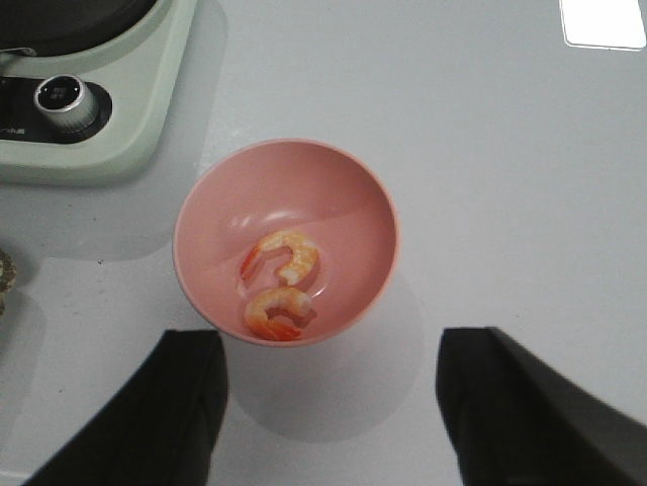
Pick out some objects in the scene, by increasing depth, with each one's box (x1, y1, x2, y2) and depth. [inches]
1. cooked shrimp: [244, 287, 311, 341], 12.6 in
2. green portable stove: [0, 0, 197, 185], 13.4 in
3. cooked shrimp: [240, 230, 318, 286], 13.5 in
4. pink bowl: [173, 139, 398, 346], 13.6 in
5. white square object: [560, 0, 647, 50], 17.7 in

